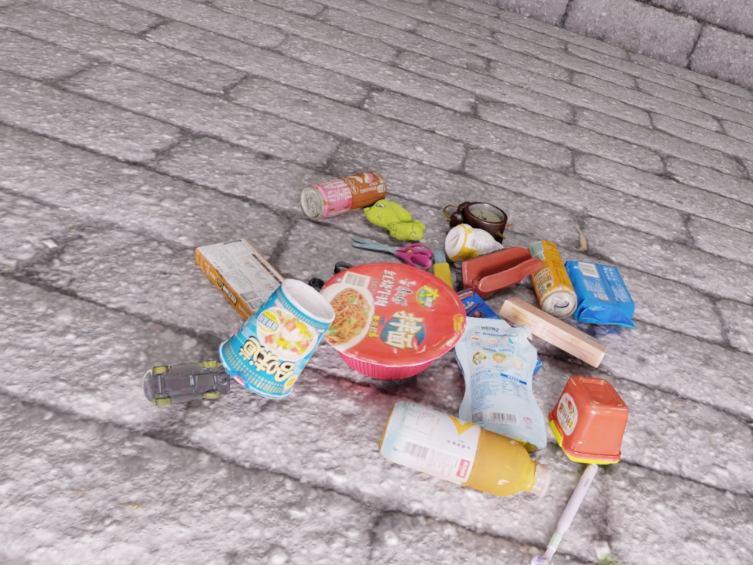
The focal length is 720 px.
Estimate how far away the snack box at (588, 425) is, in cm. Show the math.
Endpoints: (586, 376), (586, 463)
Actual size ≈ 10.6 cm
Size in the image = 463 − 376 = 87 px
Distance from the camera = focal length × actual size / size in the image = 720 × 10.6 / 87 = 87.7 cm
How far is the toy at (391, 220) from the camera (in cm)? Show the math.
Endpoints: (372, 205), (422, 238)
Actual size ≈ 10.0 cm
Size in the image = √((422 − 372)² + (238 − 205)²) = 60 px
Distance from the camera = focal length × actual size / size in the image = 720 × 10.0 / 60 = 120.0 cm
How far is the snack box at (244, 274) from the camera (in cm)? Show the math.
Endpoints: (196, 248), (255, 311)
Actual size ≈ 11.6 cm
Size in the image = √((255 − 196)² + (311 − 248)²) = 86 px
Distance from the camera = focal length × actual size / size in the image = 720 × 11.6 / 86 = 97.1 cm
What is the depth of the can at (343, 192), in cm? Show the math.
Endpoints: (301, 205), (386, 185)
Actual size ≈ 14.4 cm
Size in the image = √((386 − 301)² + (205 − 185)²) = 87 px
Distance from the camera = focal length × actual size / size in the image = 720 × 14.4 / 87 = 119.2 cm
